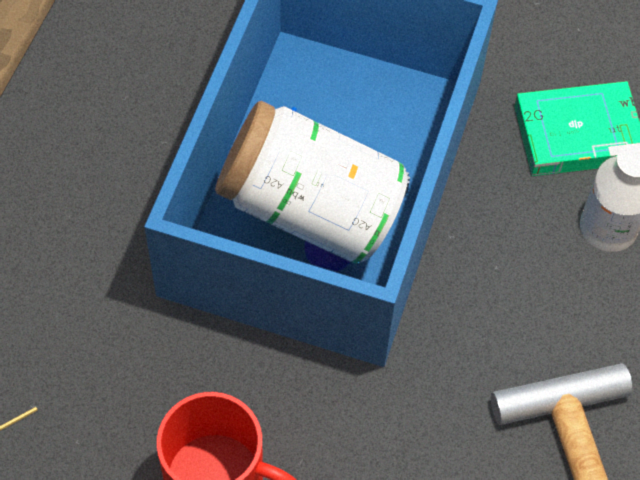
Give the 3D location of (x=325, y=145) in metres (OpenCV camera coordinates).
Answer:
(0.004, -0.072, 1.118)

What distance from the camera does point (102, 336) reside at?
1.204m

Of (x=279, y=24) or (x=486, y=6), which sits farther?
(x=279, y=24)

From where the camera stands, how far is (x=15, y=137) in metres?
1.294

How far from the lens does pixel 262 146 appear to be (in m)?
1.105

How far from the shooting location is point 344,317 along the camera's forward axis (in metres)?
1.141

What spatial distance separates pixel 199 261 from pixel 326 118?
233 millimetres

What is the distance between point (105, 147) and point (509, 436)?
43.4 cm

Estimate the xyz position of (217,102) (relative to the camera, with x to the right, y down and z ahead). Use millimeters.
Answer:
(-83, -112, 1187)

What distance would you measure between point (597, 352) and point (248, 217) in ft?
1.036

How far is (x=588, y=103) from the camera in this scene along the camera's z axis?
1.300 metres

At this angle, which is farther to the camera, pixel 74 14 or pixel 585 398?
pixel 74 14

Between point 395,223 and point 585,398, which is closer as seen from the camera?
point 585,398

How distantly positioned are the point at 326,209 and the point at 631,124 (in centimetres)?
33.2

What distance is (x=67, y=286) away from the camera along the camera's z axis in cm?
122.5

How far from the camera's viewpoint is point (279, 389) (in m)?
1.186

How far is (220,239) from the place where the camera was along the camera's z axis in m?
1.114
